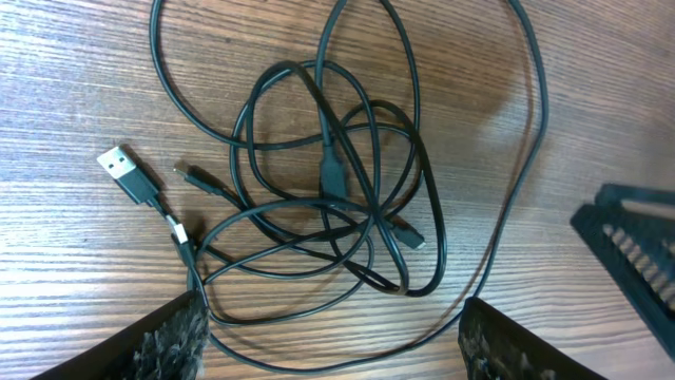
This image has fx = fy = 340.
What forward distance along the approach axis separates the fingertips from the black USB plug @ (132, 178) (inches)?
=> 3.4
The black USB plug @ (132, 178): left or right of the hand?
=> left
